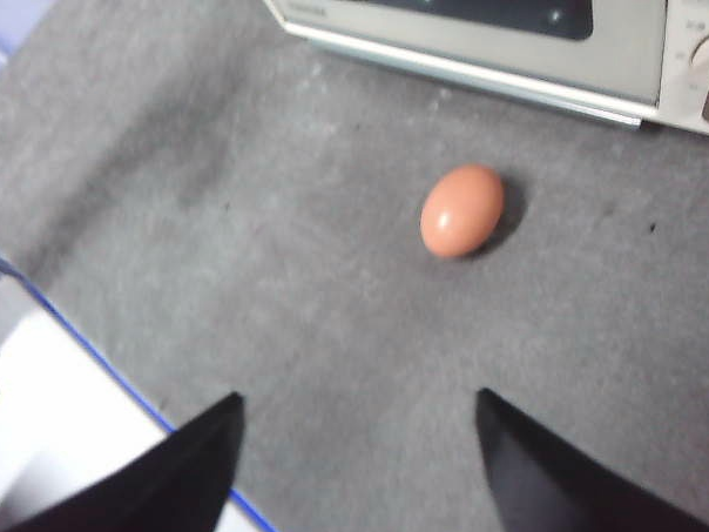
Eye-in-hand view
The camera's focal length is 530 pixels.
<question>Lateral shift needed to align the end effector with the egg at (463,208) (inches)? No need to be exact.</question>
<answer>right: 2</answer>
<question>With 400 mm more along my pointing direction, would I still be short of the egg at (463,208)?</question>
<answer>no</answer>
